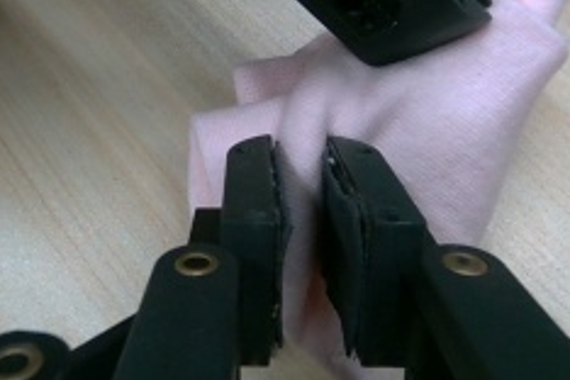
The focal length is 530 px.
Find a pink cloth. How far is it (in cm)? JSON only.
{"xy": [437, 108], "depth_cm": 8.9}
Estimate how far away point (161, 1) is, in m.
0.16
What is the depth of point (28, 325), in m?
0.12
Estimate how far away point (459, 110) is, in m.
0.09
